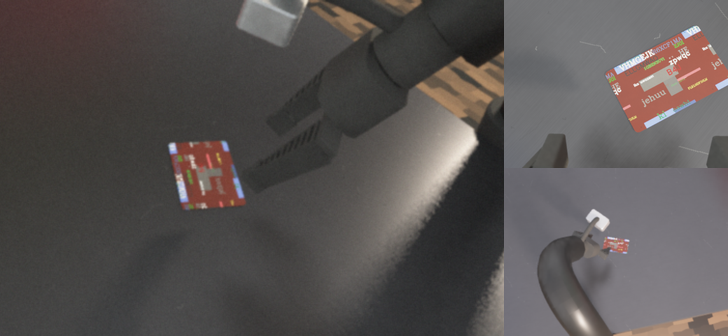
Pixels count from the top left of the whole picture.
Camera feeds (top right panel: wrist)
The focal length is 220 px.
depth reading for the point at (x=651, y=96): 6.7 inches
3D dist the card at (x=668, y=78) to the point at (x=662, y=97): 0.6 inches
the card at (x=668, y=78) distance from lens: 6.8 inches
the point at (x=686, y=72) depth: 6.8 inches
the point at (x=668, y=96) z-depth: 6.7 inches
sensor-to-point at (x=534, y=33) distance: 7.3 inches
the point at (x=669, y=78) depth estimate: 6.8 inches
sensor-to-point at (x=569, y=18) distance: 7.4 inches
